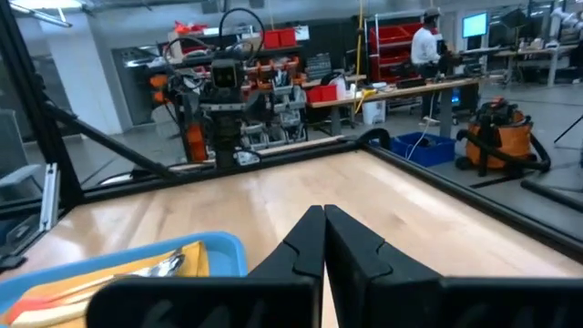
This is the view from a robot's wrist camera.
How far does the surface at (509,128) lie from the point of view of this shot (meters)? Roughly is fine. Answer: 2.2 meters
1.4 meters — is the surface at (423,71) closer than that to the camera? Answer: No
does the surface at (138,251) sit further than 0.5 meters away from the lens Answer: No
